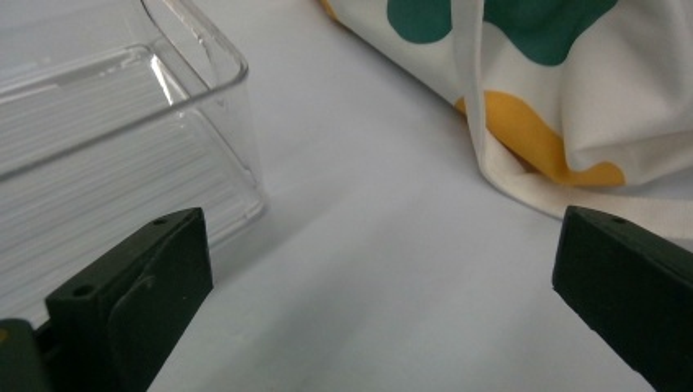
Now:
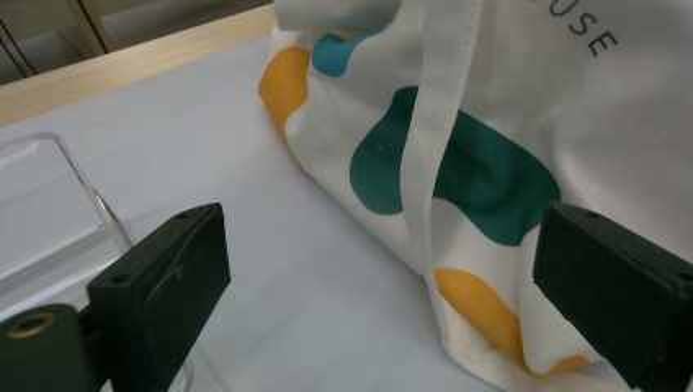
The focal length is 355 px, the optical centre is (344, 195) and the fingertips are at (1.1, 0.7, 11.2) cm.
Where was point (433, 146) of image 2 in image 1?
out of view
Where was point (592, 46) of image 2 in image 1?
out of view
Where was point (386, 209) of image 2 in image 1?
[425, 38]
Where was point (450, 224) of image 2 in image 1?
[491, 49]
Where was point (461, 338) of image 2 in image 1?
[496, 160]
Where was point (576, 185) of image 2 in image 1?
out of view
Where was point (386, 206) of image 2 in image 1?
[425, 35]
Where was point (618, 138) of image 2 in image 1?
out of view
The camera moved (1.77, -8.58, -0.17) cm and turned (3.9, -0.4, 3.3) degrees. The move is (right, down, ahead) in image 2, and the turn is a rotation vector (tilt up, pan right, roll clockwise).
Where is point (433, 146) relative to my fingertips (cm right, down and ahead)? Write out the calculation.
Match in image 1: out of view, so can't triangulate
Estimated depth: about 14.5 cm
Right of the camera = (x - centre x) * depth / focal length = (433 - 344) * 14.5 / 355 = 3.6 cm
Down from the camera = (y - centre y) * depth / focal length = (146 - 195) * 14.5 / 355 = -2.0 cm
From the fingertips = (right, down, depth) - fingertips = (3.6, -2.0, 14.5) - (1.1, 0.7, 11.2) = (2.5, -2.7, 3.3) cm
Between the fingers? no
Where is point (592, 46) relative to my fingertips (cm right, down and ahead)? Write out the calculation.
Match in image 1: out of view, so can't triangulate
Estimated depth: about 13.0 cm
Right of the camera = (x - centre x) * depth / focal length = (592 - 344) * 13.0 / 355 = 9.1 cm
Down from the camera = (y - centre y) * depth / focal length = (46 - 195) * 13.0 / 355 = -5.5 cm
From the fingertips = (right, down, depth) - fingertips = (9.1, -5.5, 13.0) - (1.1, 0.7, 11.2) = (8.0, -6.2, 1.8) cm
Between the fingers? no
